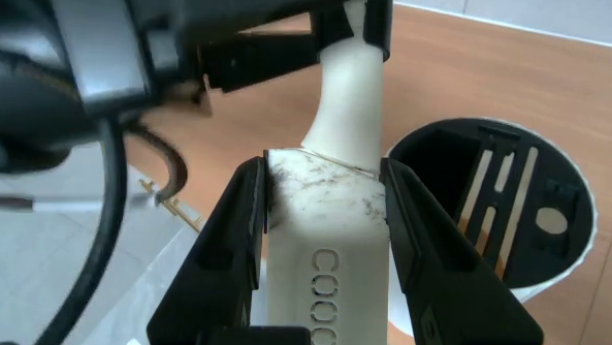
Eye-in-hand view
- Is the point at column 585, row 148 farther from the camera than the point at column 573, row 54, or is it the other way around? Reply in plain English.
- The point at column 573, row 54 is the farther one.
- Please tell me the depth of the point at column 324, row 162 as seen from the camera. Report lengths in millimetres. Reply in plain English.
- About 119 millimetres from the camera.
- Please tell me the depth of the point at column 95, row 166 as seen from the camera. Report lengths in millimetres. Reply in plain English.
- About 1019 millimetres from the camera.
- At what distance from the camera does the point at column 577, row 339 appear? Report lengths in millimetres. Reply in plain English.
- About 369 millimetres from the camera.
